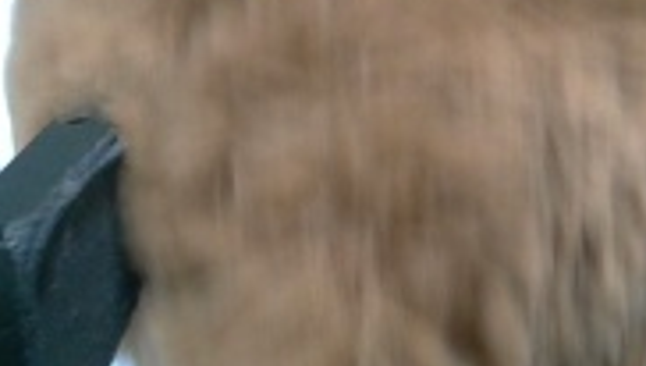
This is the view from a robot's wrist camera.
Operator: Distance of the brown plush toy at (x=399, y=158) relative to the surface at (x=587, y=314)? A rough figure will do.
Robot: About 28 millimetres, straight-line.
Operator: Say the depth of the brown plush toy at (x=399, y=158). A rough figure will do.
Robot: Estimated at 79 millimetres.
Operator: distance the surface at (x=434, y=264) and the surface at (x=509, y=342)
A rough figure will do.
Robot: About 13 millimetres apart.
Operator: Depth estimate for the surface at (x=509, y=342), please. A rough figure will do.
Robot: Its depth is about 84 millimetres.
